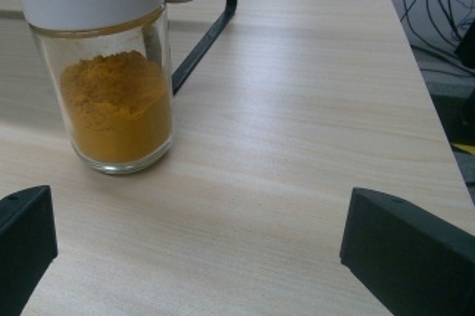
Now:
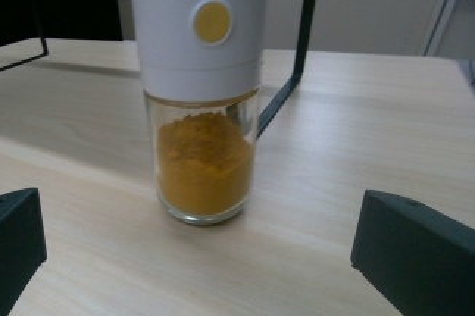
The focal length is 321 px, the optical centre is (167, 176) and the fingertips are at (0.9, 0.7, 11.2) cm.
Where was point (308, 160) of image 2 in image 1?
[238, 97]
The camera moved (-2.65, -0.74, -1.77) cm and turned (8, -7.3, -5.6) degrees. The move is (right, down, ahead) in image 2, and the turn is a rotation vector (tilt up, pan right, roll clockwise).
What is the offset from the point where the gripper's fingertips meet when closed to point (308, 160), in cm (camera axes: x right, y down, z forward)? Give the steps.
In image 1: (238, 97)
Lens distortion: small
Corrected for the turn = (238, 97) rotated by (-8, 7.3, 5.6) degrees = (286, 151)
Shift in x = 286 - 308 = -22 px
Pixels from centre = 286 - 167 = 119 px
Depth = (focal length * move right - pixels from centre * move ahead) / shift = (321 * (-2.65) - 119 * (-1.77)) / (-22) = (-850.65 - (-210.63)) / (-22) = -640.02 / (-22) = 29.1 cm
Right of the camera = (x - centre x) * depth / focal length = (308 - 167) * 29.1 / 321 = 12.8 cm
Down from the camera = (y - centre y) * depth / focal length = (160 - 176) * 29.1 / 321 = -1.5 cm
Offset = (right, down, depth) - fingertips = (12.8, -1.5, 29.1) - (0.9, 0.7, 11.2) = (11.9, -2.2, 17.9) cm
Is that point where the fingertips would close? no
